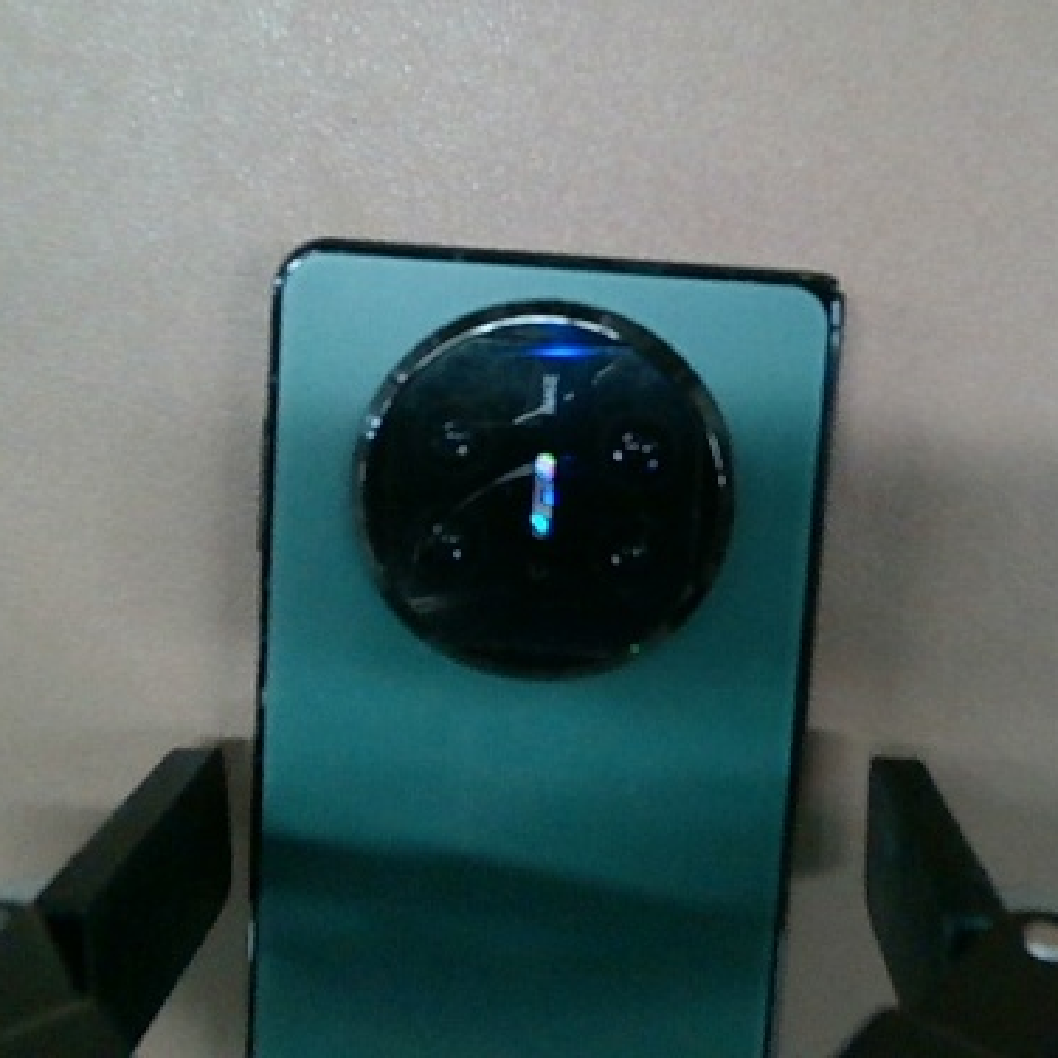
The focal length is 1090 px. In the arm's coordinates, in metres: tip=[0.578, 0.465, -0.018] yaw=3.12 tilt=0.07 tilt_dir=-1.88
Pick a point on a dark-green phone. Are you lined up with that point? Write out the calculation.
Dark-green phone: pixel (541, 668)
Going straight down, the gripper lands at: (557, 783)
Offset right in the image ≈ -0.001 m
Offset up in the image ≈ 0.027 m
Image right, in the arm's axes = (cos(yaw), sin(yaw)) = (cos(3.12), sin(3.12)) = (-1.000, 0.022)
Image up, in the arm's axes = (-sin(yaw), cos(yaw)) = (-0.022, -1.000)
Move = offset right * image right + offset up * image up = -0.001 * (-1.000, 0.022) + 0.027 * (-0.022, -1.000) = (0.000, -0.027) m
New position = tip + move = (0.578, 0.465) + (0.000, -0.027) = (0.578, 0.438) m
Distance to move = sqrt(0.000^2 + (-0.027)^2) = 0.027 m
Lined up (within 0.02 m)? 0.027 >= 0.02, so no
